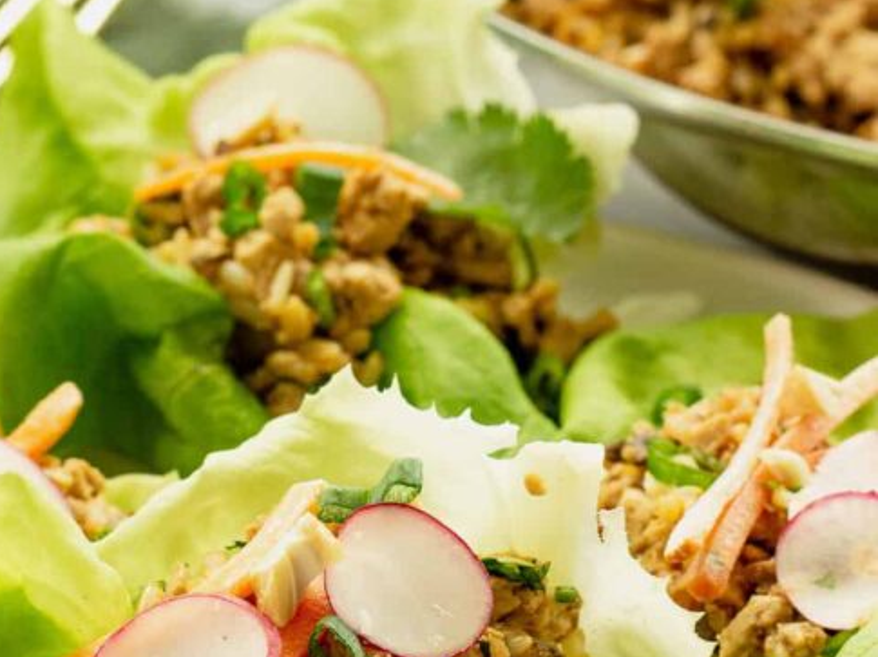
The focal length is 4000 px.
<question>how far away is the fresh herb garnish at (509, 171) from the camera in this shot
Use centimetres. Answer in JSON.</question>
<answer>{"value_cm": 73.8}</answer>
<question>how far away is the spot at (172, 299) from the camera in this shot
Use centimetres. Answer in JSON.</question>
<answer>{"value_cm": 70.3}</answer>
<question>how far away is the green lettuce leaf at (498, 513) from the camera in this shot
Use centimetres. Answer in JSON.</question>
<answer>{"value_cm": 60.7}</answer>
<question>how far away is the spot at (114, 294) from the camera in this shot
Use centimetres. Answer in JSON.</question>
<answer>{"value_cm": 70.4}</answer>
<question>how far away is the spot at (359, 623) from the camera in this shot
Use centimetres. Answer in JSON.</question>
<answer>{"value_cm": 57.8}</answer>
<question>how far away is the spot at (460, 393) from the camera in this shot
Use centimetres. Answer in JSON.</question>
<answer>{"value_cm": 69.5}</answer>
